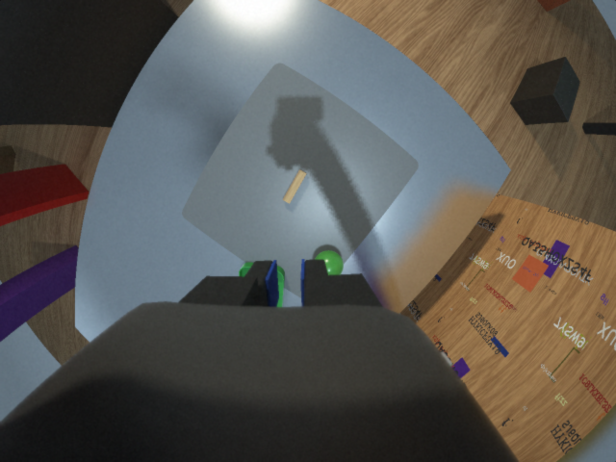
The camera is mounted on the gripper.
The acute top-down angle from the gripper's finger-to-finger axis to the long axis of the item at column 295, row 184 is 59 deg.
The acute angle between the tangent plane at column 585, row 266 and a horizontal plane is 90 deg.
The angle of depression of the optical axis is 74 deg.
